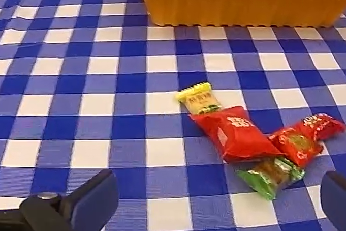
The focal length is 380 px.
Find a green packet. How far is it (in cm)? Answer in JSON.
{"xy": [272, 175], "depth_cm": 25.0}
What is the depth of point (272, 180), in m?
0.246
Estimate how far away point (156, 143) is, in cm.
28.4
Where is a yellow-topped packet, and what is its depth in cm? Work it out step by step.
Pixel: (199, 100)
Opposite edges: (184, 106), (214, 94)
Size in the image = sqrt((214 - 184)^2 + (106 - 94)^2) = 32 px
Actual size ≈ 2.7 cm
Depth = focal length * actual size / size in the image = 380 * 2.7 / 32 = 32.1 cm
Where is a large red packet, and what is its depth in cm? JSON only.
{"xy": [234, 137], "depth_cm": 25.6}
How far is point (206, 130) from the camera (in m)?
0.284
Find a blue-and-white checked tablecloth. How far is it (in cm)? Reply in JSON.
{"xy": [28, 78], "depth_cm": 32.6}
